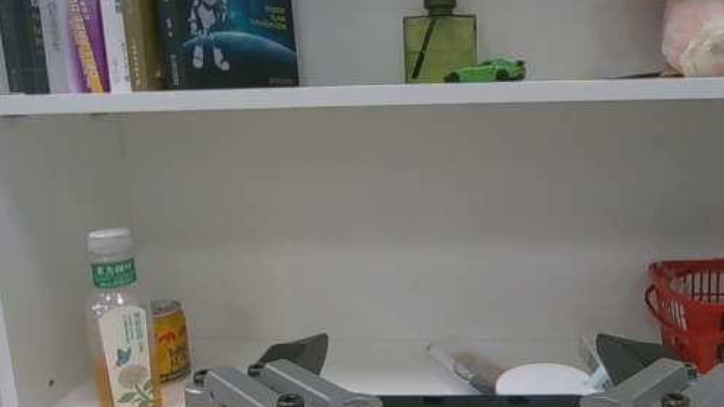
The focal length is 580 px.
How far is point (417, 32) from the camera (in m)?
0.703
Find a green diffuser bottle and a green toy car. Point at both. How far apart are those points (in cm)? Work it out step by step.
Green diffuser bottle: at (439, 37), depth ≈ 70.1 cm
Green toy car: at (492, 72), depth ≈ 52.6 cm
Offset across the image ≈ 9.7 cm
Depth offset = 70.1 - 52.6 = 17.5 cm
Straight-line distance = sqrt(offset across the image^2 + depth offset^2) = sqrt(9.7^2 + 17.5^2) = 20.0 cm
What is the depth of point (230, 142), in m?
0.783
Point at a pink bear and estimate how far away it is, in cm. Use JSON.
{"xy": [715, 13], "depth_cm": 53.9}
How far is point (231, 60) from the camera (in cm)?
63.7
